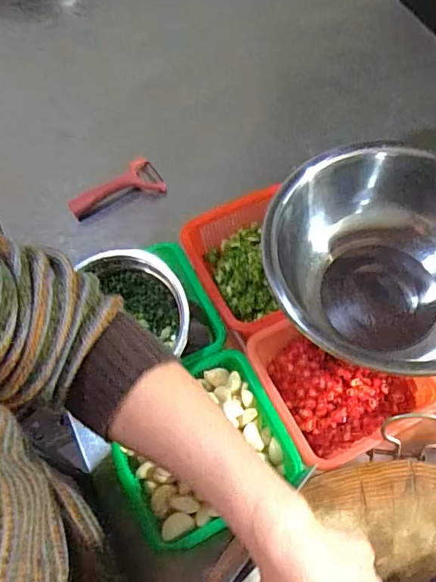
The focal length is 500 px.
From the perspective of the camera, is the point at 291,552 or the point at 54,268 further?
the point at 54,268

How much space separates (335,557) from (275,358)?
29.8cm

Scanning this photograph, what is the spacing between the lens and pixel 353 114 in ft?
2.740

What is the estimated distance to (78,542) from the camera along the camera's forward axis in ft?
1.383

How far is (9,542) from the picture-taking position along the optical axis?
28.4cm

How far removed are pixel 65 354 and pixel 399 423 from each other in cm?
34.4

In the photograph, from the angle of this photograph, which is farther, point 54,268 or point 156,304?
point 156,304

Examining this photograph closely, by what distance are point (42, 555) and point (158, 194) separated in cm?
54.4

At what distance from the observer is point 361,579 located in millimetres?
324

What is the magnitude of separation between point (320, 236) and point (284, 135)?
0.350 m

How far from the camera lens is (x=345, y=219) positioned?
1.913ft

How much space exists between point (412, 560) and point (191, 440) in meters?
0.256

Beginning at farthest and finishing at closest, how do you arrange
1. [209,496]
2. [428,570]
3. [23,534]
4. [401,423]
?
[401,423] → [428,570] → [209,496] → [23,534]

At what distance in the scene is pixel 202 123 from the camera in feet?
2.885

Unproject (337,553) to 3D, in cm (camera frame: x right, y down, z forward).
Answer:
(8.3, 18.3, 32.5)

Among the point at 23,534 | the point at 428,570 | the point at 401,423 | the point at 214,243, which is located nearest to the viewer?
the point at 23,534

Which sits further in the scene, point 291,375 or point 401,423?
point 291,375

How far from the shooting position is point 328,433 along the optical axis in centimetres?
54.2

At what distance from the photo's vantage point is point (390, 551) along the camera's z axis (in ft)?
1.397

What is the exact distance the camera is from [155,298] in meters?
0.577

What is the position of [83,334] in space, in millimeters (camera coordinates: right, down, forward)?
(-89, 31, 343)

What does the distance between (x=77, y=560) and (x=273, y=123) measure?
71.1cm

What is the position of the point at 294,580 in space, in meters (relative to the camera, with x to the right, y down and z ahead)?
(0.051, 0.191, 0.308)
